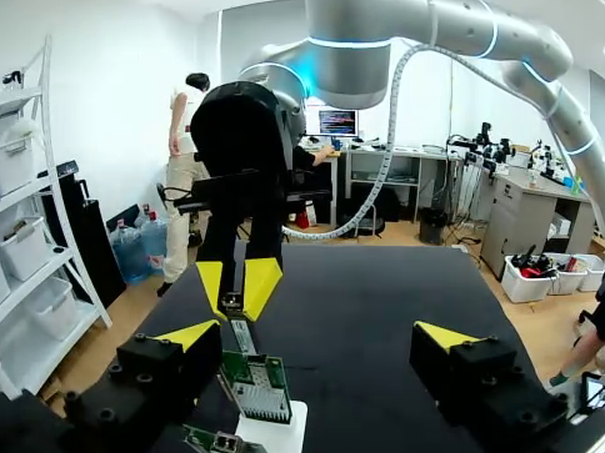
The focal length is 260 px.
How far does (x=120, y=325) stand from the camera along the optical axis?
1.31 m

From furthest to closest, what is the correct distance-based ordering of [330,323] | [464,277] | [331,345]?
[464,277] → [330,323] → [331,345]

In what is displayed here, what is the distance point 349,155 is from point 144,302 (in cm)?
224.5

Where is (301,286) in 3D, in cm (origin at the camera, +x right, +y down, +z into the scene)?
(-0.2, 12.0, 51.6)

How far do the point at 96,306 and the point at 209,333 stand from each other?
1713mm

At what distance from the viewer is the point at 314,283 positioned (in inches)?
20.49

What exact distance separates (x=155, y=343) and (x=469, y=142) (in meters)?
2.57

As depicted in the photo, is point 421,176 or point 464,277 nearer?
point 464,277

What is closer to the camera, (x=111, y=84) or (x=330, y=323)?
(x=330, y=323)

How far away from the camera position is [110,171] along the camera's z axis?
1861 millimetres

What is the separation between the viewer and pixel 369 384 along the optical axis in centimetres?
30.1

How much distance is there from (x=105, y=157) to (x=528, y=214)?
11.005 feet

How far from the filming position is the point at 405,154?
2250 mm

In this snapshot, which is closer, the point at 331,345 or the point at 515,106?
the point at 331,345

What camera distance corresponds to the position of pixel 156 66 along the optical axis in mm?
2117

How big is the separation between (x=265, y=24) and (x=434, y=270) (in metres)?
3.20

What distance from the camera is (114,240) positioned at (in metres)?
1.59

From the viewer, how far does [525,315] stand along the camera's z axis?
117.5 cm

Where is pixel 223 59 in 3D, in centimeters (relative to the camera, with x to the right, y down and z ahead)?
(-100.7, -207.3, 268.3)

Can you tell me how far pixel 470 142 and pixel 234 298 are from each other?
2497 millimetres

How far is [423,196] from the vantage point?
266.2 centimetres

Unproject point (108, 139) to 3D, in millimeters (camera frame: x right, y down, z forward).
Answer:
(-1728, -772, 1767)

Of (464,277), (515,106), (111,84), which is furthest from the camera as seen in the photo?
(515,106)
